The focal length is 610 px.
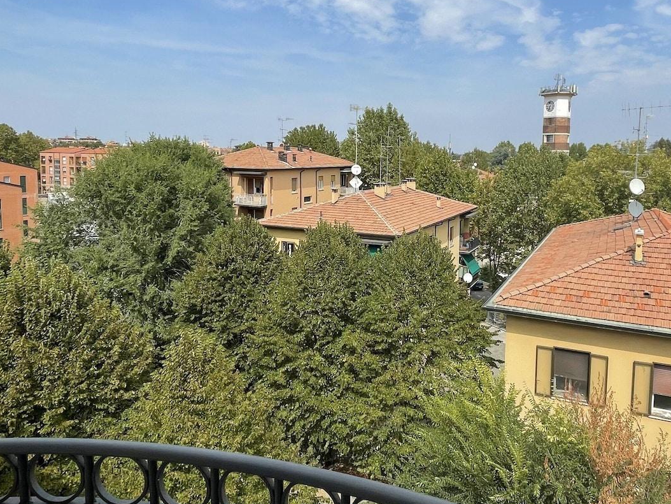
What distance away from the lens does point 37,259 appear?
23.4 metres

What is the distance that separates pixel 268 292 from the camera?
61.1 ft

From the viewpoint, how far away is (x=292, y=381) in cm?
1626

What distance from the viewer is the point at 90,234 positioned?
78.8 ft

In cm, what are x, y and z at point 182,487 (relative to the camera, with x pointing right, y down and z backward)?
(-225, 353, -1004)

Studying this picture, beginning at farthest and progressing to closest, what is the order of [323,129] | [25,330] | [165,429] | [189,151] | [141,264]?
1. [323,129]
2. [189,151]
3. [141,264]
4. [25,330]
5. [165,429]

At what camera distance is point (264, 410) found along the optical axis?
506 inches

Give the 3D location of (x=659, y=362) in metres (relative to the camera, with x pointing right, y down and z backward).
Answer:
(6.34, 2.14, -11.51)

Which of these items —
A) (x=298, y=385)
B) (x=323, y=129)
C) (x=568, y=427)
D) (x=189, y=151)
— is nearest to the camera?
(x=568, y=427)

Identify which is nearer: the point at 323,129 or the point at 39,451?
the point at 39,451

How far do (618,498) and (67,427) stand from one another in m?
9.54

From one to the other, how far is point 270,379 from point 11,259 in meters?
8.37

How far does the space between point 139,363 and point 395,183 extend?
130ft

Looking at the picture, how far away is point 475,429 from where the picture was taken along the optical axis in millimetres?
9312

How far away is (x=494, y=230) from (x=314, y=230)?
2154 cm

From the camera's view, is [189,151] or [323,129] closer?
[189,151]

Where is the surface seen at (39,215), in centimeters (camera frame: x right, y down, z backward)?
(-1088, -150, -2437)

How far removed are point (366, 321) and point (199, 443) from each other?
5.95 m

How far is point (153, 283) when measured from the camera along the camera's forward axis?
75.4 ft

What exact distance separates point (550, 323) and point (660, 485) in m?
4.72

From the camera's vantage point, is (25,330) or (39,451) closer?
(39,451)

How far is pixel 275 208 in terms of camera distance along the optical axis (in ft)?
121

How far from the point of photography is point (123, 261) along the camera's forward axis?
22.5m
